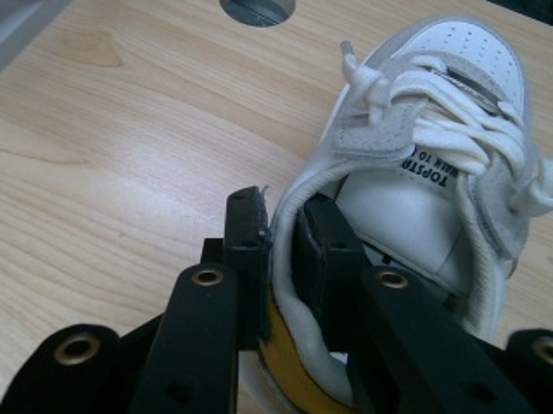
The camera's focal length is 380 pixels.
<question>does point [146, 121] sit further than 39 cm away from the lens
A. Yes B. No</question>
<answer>B.</answer>
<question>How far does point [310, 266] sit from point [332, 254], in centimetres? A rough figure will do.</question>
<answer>1 cm</answer>
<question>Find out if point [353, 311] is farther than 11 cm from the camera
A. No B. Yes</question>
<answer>A.</answer>
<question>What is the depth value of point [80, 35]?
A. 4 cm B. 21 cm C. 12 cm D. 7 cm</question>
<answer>B.</answer>
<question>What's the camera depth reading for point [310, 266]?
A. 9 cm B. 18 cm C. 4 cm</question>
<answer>A.</answer>
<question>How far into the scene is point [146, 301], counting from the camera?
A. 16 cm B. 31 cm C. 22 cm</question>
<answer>A.</answer>
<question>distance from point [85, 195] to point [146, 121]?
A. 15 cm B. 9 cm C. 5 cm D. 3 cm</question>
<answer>C.</answer>
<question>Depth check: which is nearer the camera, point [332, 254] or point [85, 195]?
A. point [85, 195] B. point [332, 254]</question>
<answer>B.</answer>
